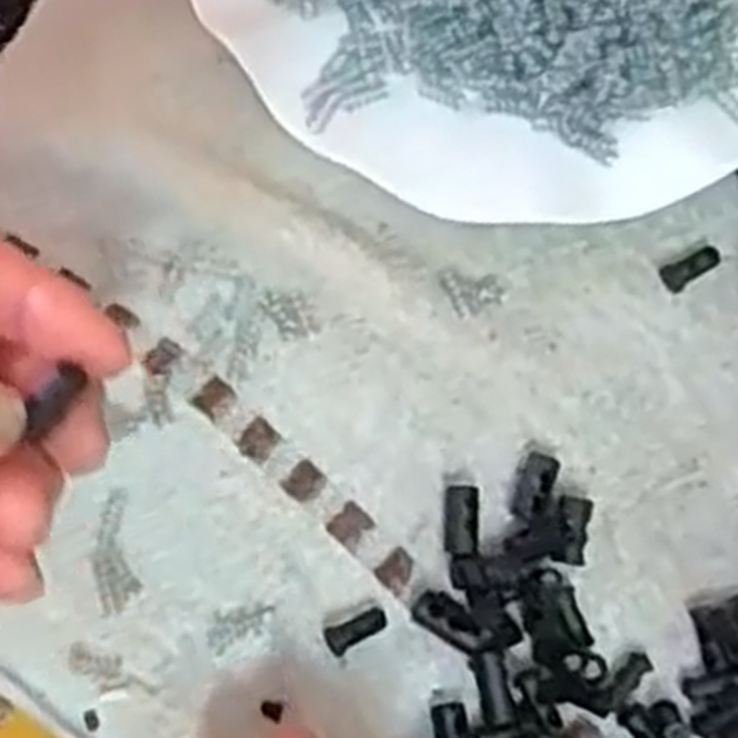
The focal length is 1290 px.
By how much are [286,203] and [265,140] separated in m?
0.020

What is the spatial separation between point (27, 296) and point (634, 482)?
178 mm

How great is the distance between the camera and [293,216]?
0.360 meters

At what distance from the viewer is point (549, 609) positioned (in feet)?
1.161

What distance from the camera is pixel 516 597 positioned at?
0.353 m

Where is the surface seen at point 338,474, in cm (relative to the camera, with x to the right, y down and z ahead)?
(-0.9, 2.8, 35.8)

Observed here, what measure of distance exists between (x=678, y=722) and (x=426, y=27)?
19.8cm

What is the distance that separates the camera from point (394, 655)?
0.351 metres

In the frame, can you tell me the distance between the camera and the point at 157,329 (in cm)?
35.8

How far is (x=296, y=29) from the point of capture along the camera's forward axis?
0.355 metres

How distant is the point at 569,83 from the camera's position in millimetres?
359

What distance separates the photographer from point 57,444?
278 millimetres

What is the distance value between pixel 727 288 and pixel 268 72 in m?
0.143

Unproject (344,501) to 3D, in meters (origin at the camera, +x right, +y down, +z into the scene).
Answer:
(-0.007, 0.035, 0.358)

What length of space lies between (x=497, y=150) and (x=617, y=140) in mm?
32

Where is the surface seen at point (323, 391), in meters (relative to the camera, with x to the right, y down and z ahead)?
(-0.013, 0.006, 0.360)

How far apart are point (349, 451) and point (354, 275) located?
4.8 centimetres

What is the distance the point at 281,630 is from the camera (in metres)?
0.350
